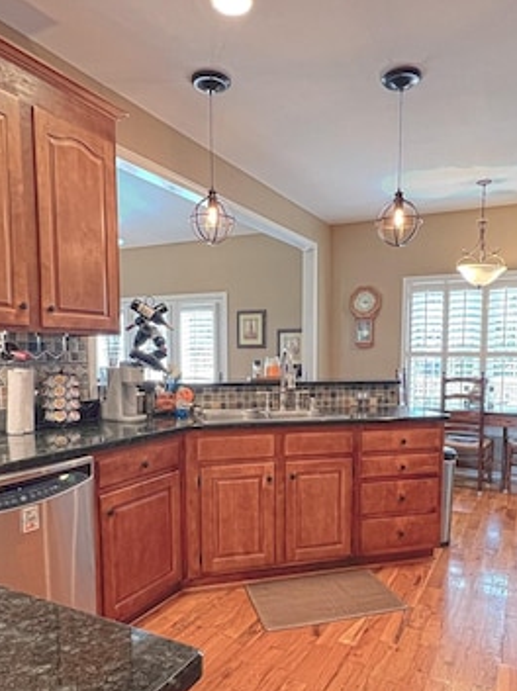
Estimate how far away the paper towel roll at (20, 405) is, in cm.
235.7
